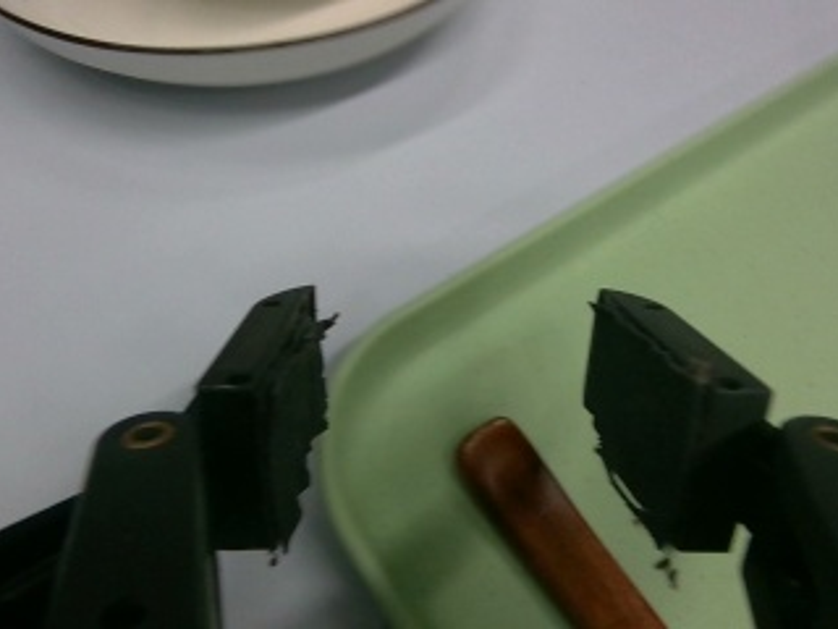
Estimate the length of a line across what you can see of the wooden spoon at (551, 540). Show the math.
Physical size ~ 1.5 cm
Opposite edges: (523, 562), (582, 519)
Size in pixels = sqrt((582 - 523)**2 + (562 - 519)**2) = 73 px
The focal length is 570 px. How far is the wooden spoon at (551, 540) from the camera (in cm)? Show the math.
Depth = focal length * physical size / size in pixels = 570 * 1.5 / 73 = 11.7 cm
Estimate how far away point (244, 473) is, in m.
0.073
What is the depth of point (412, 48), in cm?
19.6
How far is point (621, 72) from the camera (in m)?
0.194
